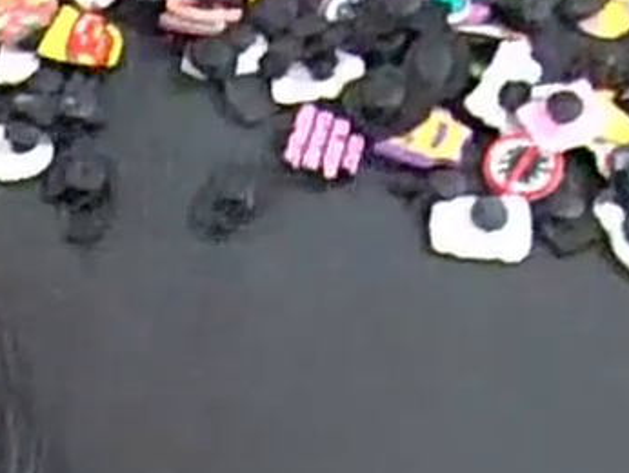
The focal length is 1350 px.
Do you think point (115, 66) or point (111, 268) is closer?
point (111, 268)

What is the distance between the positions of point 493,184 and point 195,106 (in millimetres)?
102

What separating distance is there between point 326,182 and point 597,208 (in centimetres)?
8.6

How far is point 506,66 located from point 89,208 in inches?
5.58

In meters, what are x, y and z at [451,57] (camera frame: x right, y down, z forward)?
(0.045, -0.059, 0.446)

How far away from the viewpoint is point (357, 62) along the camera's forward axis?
0.451 metres

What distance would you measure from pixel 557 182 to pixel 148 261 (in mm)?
131

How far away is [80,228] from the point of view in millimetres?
419

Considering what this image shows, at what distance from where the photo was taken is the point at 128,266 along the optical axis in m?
0.415

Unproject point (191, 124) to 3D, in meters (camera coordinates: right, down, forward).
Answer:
(-0.040, -0.037, 0.444)

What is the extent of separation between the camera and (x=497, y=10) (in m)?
0.481

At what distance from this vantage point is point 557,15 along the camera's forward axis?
0.482 m

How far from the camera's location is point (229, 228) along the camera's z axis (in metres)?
0.425

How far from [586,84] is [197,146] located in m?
0.130

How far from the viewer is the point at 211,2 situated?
471 mm

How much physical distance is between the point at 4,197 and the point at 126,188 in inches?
1.49

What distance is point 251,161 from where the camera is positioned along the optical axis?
1.431ft

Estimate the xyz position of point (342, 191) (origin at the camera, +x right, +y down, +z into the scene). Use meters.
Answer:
(0.009, -0.014, 0.430)

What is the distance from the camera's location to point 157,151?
437mm
